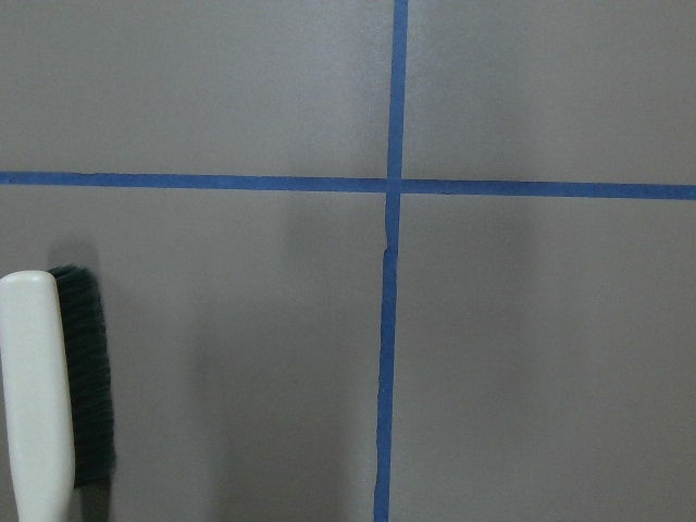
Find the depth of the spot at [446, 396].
It's about 13.3 in away.
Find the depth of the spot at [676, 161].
It's about 13.2 in away.
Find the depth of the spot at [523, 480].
It's about 12.9 in away.
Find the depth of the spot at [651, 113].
It's about 13.4 in away.
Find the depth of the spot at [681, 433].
It's about 12.7 in away.
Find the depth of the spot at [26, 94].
It's about 14.9 in away.
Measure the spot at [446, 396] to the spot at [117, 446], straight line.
Best guess: 9.1 in.
